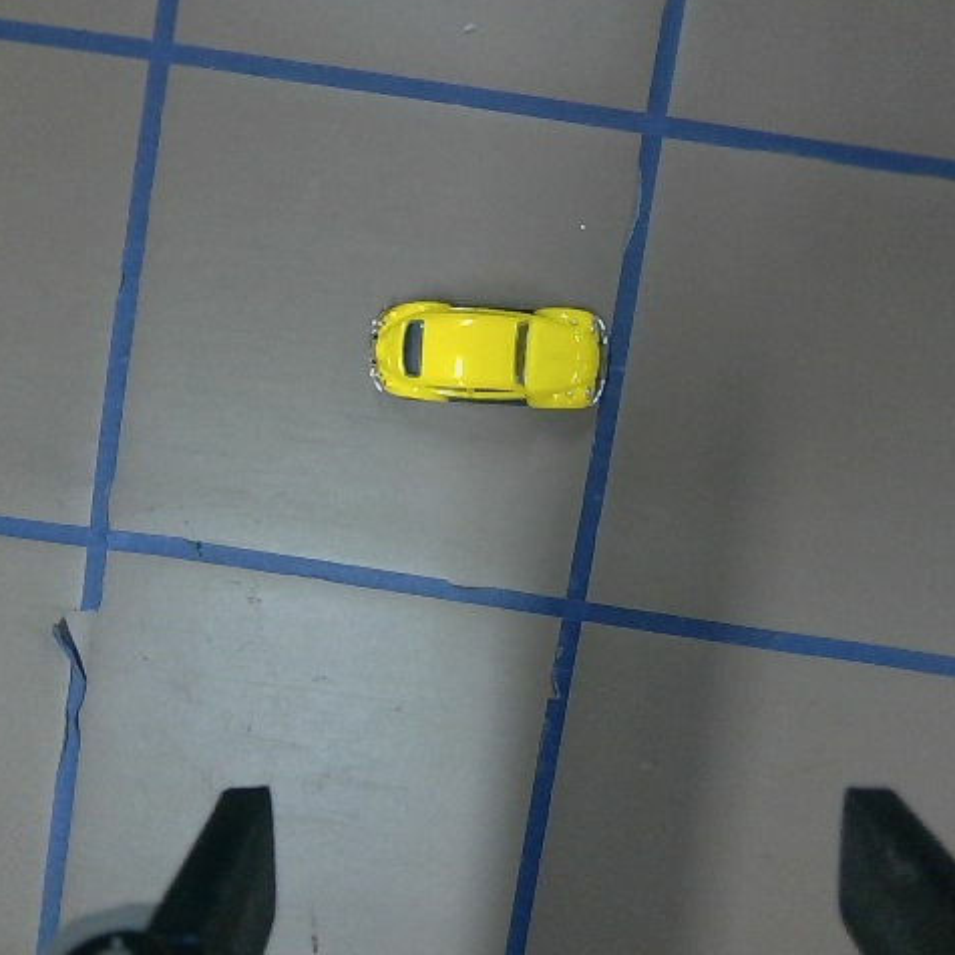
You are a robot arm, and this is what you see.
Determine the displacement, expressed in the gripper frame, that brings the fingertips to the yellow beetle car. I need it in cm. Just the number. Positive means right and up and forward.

[-3.4, +8.4, +27.7]

